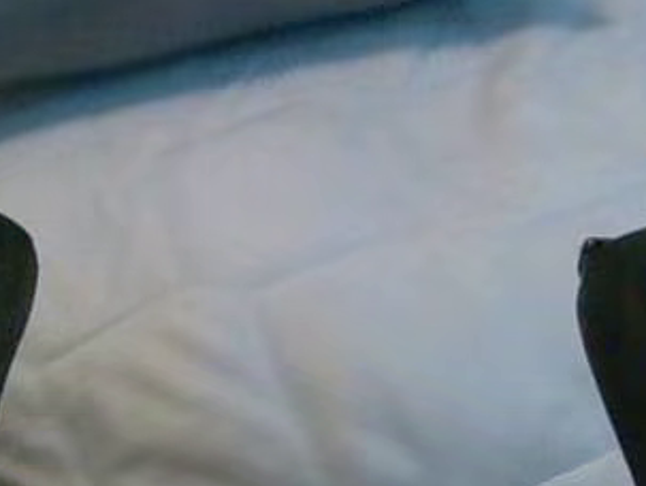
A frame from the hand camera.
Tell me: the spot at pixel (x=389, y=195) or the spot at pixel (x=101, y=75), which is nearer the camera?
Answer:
the spot at pixel (x=389, y=195)
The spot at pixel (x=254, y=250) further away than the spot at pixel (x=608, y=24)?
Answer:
no
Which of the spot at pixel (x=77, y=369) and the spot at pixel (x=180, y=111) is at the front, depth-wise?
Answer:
the spot at pixel (x=77, y=369)
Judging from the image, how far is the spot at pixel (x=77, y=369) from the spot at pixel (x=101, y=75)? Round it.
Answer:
20 cm
